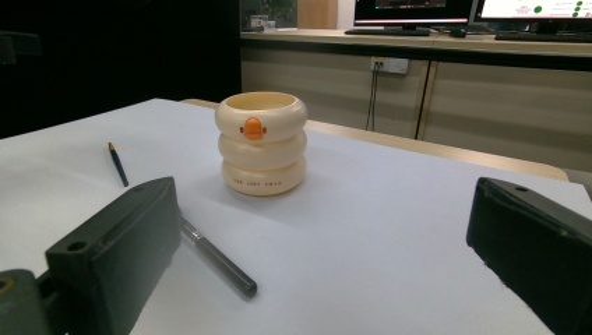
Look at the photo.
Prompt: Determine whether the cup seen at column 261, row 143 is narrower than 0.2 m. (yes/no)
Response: Yes

